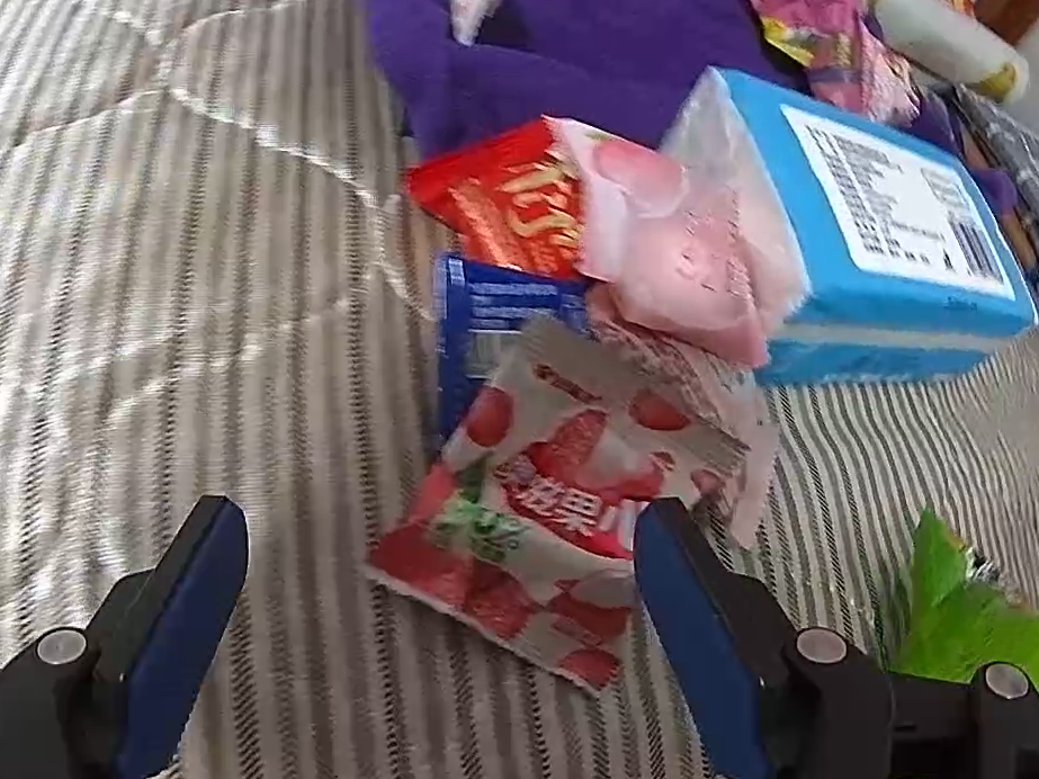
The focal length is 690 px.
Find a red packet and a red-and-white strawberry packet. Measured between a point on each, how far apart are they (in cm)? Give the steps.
Red packet: pixel (510, 207), depth ≈ 18.8 cm
Red-and-white strawberry packet: pixel (543, 503), depth ≈ 14.7 cm
Difference across the image ≈ 7.2 cm
Depth difference = 18.8 - 14.7 = 4.1 cm
Distance = √(difference across the image² + depth difference²) = √(7.2² + 4.1²) = 8.3 cm
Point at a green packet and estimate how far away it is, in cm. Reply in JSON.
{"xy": [972, 618], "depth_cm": 13.9}
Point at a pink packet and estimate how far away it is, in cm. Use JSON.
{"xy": [680, 247], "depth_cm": 15.9}
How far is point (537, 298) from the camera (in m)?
0.171
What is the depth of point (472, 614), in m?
0.141
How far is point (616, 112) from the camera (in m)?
0.213
